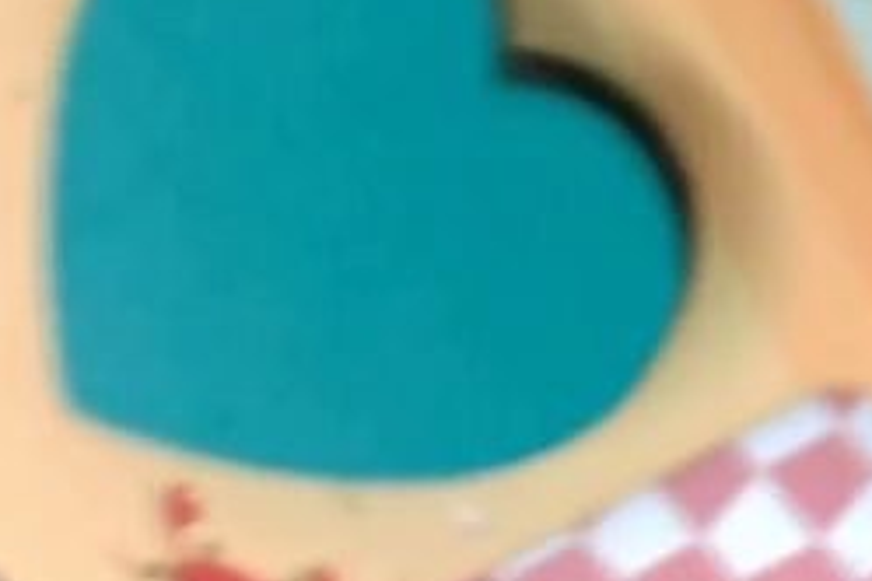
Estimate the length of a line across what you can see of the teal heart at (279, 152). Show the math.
True size ≈ 3.2 cm
Endpoints: (57, 152), (656, 152)
Size in the image = 656 - 57 = 599 px
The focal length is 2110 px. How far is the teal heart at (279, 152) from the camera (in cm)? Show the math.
Depth = focal length × true size / size in the image = 2110 × 3.2 / 599 = 11.3 cm
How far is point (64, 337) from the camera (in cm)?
11.7
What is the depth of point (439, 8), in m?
0.111
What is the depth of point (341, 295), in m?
0.115
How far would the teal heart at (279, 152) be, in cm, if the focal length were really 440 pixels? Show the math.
Depth = focal length × true size / size in the image = 440 × 3.2 / 599 = 2.4 cm
